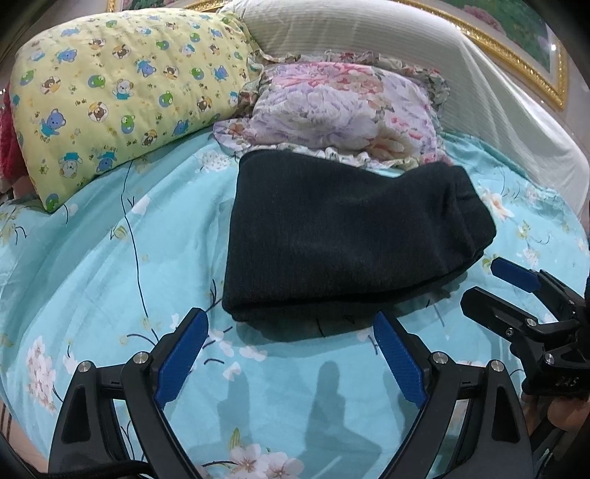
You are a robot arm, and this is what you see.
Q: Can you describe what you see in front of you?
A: I see a folded dark cloth lying on a light blue sheet with a floral pattern. Behind it are a yellow pillow with cartoon prints and a ruffled floral pillow, with white fabric and gold-framed pictures further back. Black gripper fingers with blue pads reach in from the bottom, and another similar gripper is visible on the right.
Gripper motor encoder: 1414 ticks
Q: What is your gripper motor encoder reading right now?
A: 1414 ticks.
Q: Give me the depth of the floral bed sheet @ [111, 258]. I need it in cm. Format: JSON
A: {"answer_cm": 17.3}
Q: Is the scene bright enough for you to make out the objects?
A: Yes, it's well lit.
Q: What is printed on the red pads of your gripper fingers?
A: The pads are blue, not red, and look plain.
